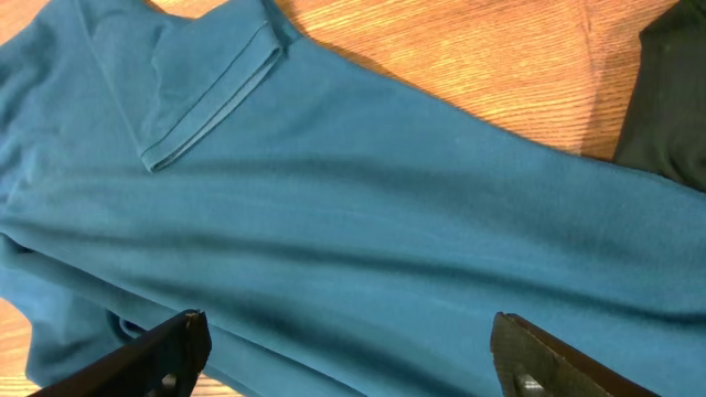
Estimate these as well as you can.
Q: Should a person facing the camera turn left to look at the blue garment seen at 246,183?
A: No.
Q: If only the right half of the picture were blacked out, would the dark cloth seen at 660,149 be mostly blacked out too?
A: Yes.
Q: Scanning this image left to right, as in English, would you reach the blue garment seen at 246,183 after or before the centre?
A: Before.
